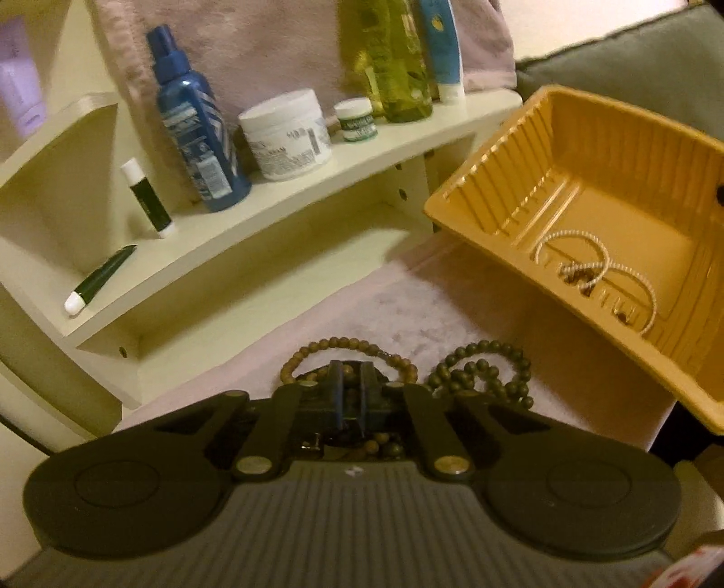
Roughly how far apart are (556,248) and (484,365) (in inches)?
4.96

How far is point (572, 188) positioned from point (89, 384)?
0.569 metres

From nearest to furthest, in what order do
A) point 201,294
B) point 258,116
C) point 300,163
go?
point 258,116, point 300,163, point 201,294

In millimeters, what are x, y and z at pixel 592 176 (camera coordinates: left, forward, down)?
(-222, 249, -110)

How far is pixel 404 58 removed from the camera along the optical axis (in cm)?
23.6

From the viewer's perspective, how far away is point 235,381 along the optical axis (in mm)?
246

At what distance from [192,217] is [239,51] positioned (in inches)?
5.65

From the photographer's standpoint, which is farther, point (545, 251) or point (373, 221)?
point (373, 221)

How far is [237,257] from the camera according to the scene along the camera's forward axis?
326 millimetres

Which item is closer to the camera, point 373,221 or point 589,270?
point 589,270

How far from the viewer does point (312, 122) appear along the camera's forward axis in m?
0.226

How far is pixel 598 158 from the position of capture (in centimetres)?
24.3

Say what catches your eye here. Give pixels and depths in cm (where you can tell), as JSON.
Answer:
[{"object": "pale pink cloth", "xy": [407, 308], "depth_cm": 25.1}, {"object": "cream shelf", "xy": [281, 213], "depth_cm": 23.2}, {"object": "pearl necklace", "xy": [602, 258]}, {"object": "blue bottle", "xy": [195, 136], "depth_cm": 19.7}, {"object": "white jar", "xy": [285, 136], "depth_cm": 22.1}, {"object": "orange ribbed tray", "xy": [521, 181], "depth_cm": 27.2}]

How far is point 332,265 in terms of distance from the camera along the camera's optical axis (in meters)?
0.322

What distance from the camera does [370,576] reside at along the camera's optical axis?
35mm

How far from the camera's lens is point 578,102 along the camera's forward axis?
229 millimetres

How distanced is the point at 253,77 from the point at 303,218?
0.498 ft

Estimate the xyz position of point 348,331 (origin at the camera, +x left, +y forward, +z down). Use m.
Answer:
(0.006, 0.251, 0.028)
